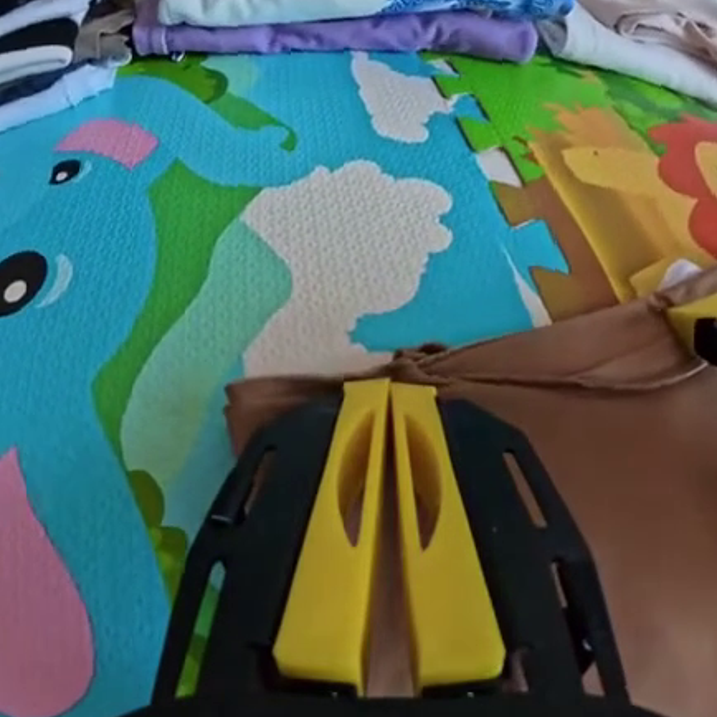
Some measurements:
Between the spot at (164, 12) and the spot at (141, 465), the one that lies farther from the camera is the spot at (164, 12).
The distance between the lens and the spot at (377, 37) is 15.3 inches.
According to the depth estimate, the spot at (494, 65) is 16.6 inches from the camera.
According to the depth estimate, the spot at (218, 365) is 8.7 inches from the camera.
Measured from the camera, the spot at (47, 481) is 7.4 inches away.
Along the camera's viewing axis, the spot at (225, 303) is 9.5 inches out.
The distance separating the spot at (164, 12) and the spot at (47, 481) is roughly 15.3 inches.
